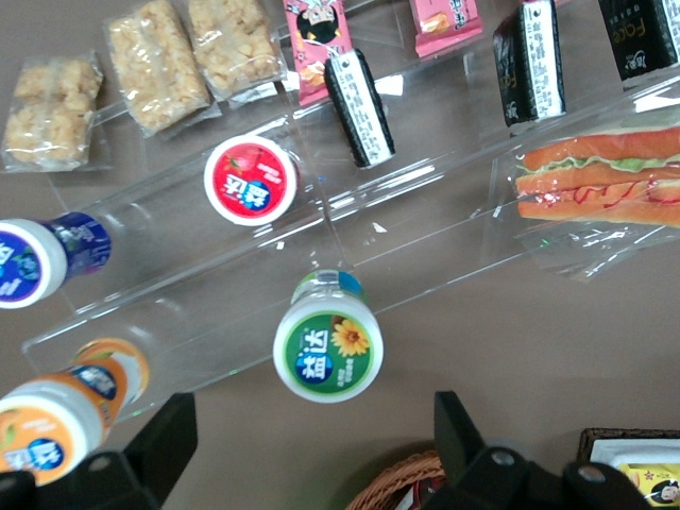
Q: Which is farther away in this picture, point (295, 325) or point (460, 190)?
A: point (460, 190)
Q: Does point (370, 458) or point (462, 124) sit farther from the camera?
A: point (370, 458)
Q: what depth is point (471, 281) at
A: 437 millimetres
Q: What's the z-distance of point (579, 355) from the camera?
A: 457 millimetres
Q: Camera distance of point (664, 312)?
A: 452 millimetres
